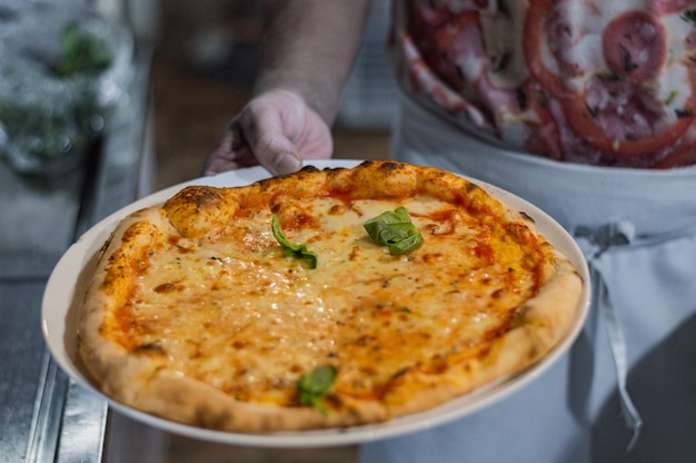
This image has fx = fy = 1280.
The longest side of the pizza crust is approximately 0.29 m.
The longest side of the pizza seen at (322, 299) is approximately 0.31 m.
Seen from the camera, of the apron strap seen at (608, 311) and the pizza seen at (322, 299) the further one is the apron strap.
